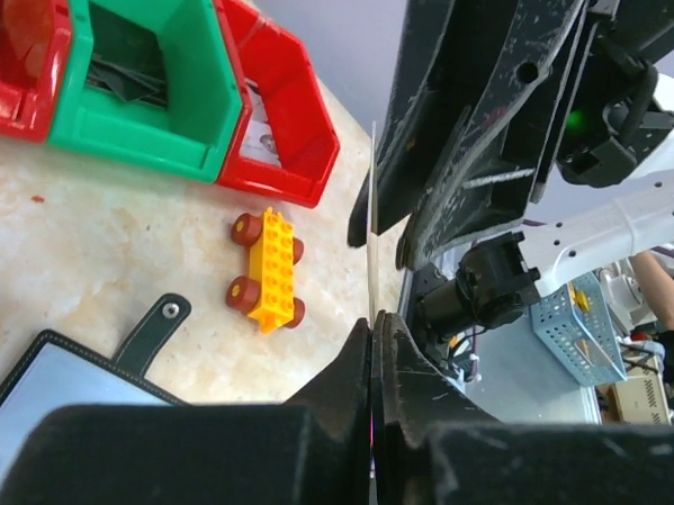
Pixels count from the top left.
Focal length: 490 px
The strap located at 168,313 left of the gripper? Yes
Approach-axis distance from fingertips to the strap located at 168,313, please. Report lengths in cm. Roughly 9.2 centimeters
